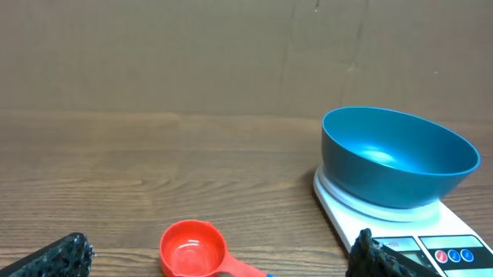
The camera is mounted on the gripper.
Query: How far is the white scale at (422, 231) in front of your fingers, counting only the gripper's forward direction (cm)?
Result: Approx. 16.2 centimeters.
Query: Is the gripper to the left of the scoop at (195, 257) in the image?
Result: no
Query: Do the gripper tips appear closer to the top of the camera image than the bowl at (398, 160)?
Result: No.
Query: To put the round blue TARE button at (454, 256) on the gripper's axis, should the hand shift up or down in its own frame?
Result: You'd move down.
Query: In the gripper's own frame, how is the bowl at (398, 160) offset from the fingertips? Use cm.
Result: Using the gripper's own axes, the move from the fingertips to the bowl at (398, 160) is 24.7 centimeters right, 10.8 centimeters down and 27.1 centimeters forward.
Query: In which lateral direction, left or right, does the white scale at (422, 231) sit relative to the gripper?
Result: Right, that's it.
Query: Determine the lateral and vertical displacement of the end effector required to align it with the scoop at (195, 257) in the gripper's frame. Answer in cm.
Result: The sideways and vertical offset from the gripper's axis to the scoop at (195, 257) is 2.8 centimeters left and 14.5 centimeters down.
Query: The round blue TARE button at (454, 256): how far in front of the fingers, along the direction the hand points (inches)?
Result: About 5.3 inches along the axis.
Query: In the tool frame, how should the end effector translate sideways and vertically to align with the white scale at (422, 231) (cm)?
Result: It's 22.1 centimeters right and 14.1 centimeters down in the gripper's frame.
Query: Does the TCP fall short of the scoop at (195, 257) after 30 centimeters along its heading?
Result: no
